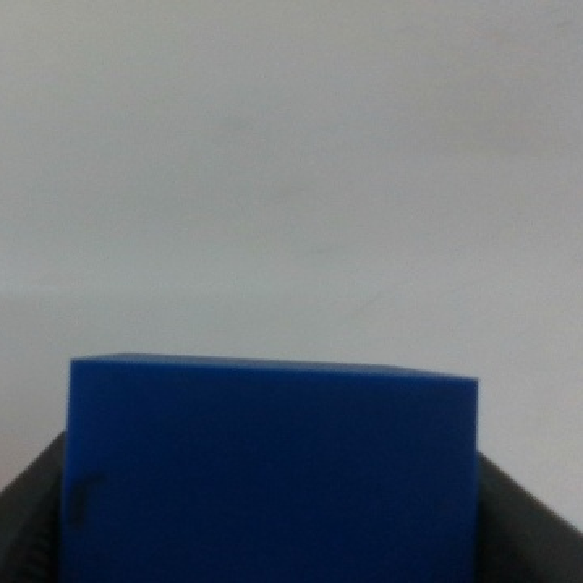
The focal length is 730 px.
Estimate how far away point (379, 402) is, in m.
0.096
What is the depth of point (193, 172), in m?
0.330
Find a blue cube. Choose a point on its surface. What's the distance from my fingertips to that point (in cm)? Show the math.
Where the fingertips would meet: pixel (254, 485), depth ≈ 11.9 cm
Blue cube: pixel (266, 470), depth ≈ 9.5 cm
Forward = object depth - fingertip depth = 9.5 - 11.9 = -2.4 cm
Right of the fingertips ≈ 0.0 cm
Down from the fingertips ≈ -0.8 cm
Total distance = √(forward² + right² + down²) = √((-2.4)² + 0.0² + (-0.8)²) = 2.5 cm
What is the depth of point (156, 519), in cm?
9.4
